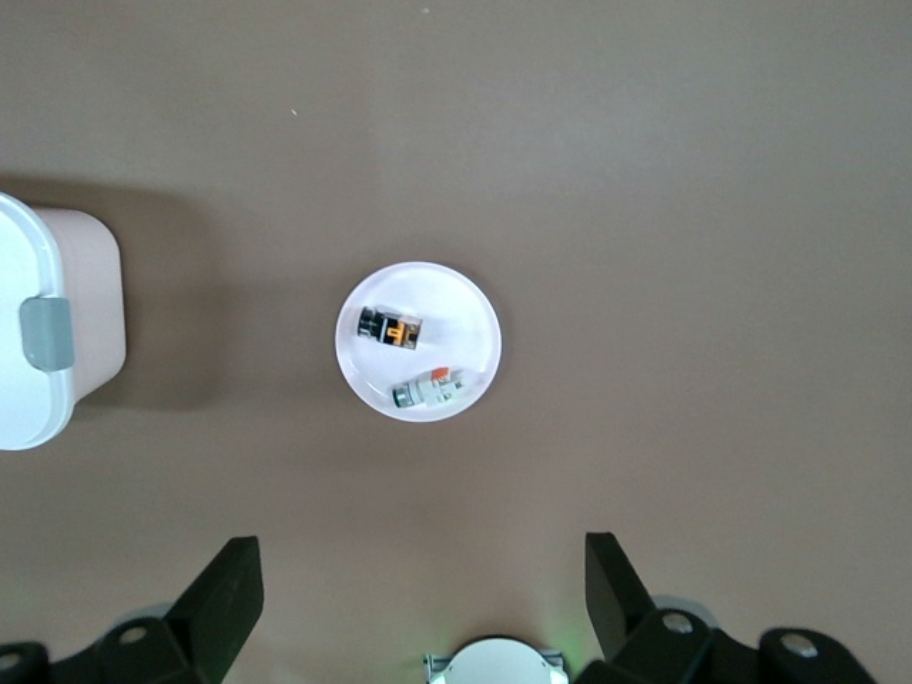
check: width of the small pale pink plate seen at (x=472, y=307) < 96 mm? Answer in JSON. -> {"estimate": false}
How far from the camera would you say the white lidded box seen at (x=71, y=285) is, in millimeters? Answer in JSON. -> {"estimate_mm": 498}
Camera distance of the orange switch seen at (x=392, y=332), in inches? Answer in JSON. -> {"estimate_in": 23}
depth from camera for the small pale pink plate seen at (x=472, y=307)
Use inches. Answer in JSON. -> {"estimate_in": 24}
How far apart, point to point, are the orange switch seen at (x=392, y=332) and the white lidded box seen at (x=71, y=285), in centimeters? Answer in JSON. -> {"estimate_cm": 30}
